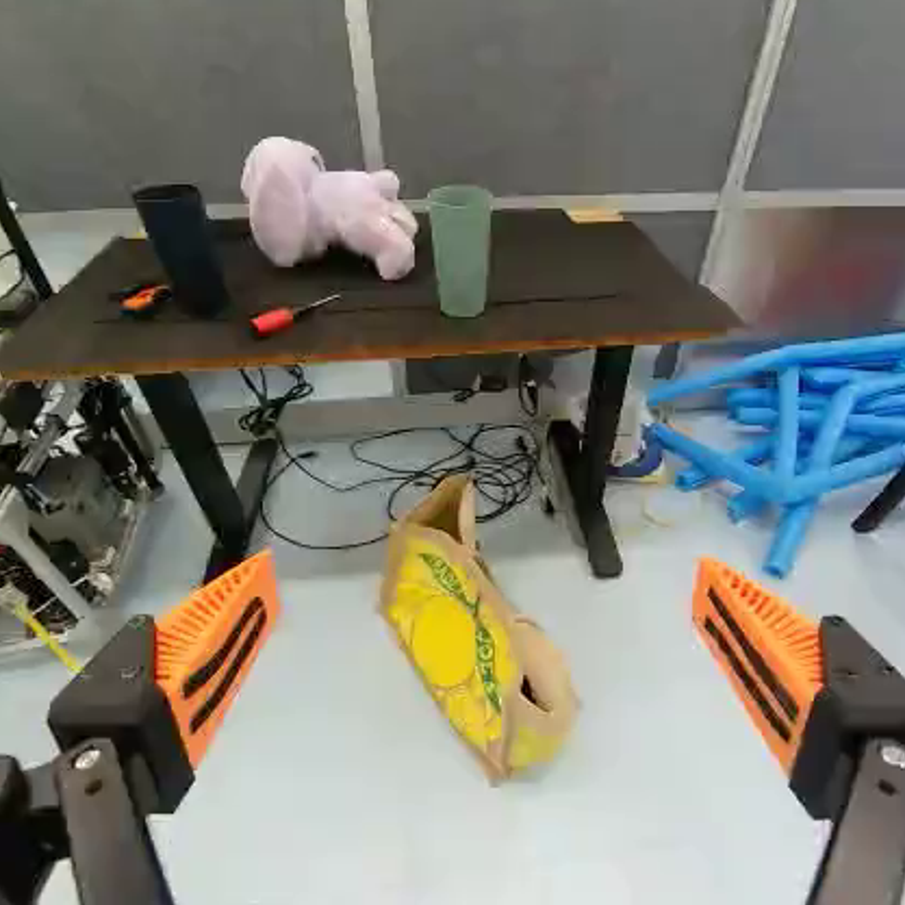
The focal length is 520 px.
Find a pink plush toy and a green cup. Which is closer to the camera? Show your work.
Pink plush toy: at (304, 207), depth ≈ 81.8 cm
Green cup: at (459, 211), depth ≈ 67.7 cm
Comparison: 67.7 < 81.8
Answer: green cup
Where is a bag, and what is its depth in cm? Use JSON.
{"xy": [489, 663], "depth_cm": 85.7}
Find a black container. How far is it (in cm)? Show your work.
Position in the image: (170, 207)
Opposite edges: (159, 259), (212, 237)
Size in pixels = √((212 − 159)² + (259 − 237)²) = 57 px
Actual size ≈ 7.7 cm
Depth = focal length × actual size / size in pixels = 520 × 7.7 / 57 = 70.2 cm
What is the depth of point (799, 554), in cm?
127.2
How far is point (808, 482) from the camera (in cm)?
123.5
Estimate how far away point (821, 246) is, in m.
1.409
